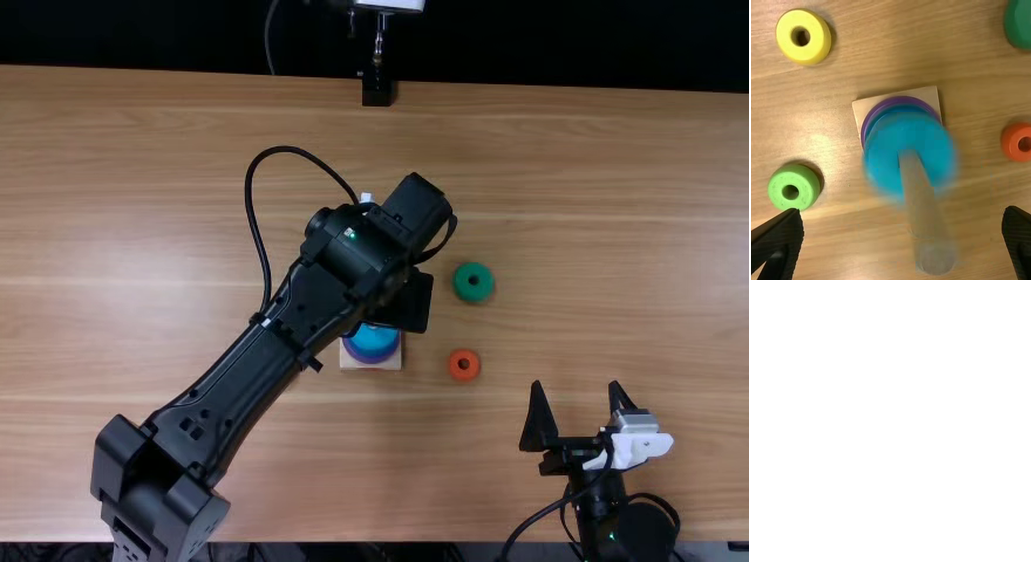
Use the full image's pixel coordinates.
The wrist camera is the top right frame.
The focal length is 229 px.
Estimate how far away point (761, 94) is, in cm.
23.2
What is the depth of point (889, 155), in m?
0.171
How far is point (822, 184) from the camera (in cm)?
26.0
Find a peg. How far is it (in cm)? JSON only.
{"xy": [931, 234], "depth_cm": 7.5}
